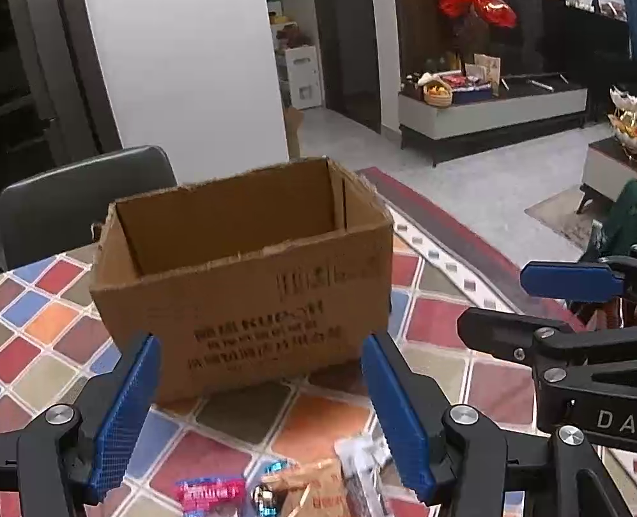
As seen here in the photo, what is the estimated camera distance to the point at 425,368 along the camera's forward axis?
1.173 feet

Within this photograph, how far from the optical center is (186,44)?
3.576 feet

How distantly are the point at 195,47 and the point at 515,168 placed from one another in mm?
2030

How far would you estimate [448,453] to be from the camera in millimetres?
75

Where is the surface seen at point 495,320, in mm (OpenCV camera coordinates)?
(70, 25, 142)

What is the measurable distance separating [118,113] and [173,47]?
287 millimetres

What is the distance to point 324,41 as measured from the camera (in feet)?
10.123

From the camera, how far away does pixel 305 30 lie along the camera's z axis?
126.75 inches

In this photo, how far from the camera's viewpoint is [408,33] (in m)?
2.149

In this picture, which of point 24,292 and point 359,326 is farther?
point 24,292

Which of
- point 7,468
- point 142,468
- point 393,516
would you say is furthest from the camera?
point 142,468

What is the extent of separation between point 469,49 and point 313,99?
1620 millimetres

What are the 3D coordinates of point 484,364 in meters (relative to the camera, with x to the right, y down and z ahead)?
(0.165, 0.104, 0.353)

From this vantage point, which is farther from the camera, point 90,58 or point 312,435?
point 90,58

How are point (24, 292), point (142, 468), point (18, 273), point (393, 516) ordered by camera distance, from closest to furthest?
point (393, 516) → point (142, 468) → point (24, 292) → point (18, 273)

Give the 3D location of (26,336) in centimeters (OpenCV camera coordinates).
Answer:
(-37.4, 10.9, 40.1)

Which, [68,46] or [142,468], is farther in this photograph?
[68,46]

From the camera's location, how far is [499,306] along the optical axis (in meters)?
0.411

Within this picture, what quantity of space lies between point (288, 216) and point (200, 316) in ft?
0.566

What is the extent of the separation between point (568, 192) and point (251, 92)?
1878 mm

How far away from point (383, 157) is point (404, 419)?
2521 millimetres

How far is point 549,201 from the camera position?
1911 millimetres

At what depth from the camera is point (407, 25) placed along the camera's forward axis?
2.111 metres
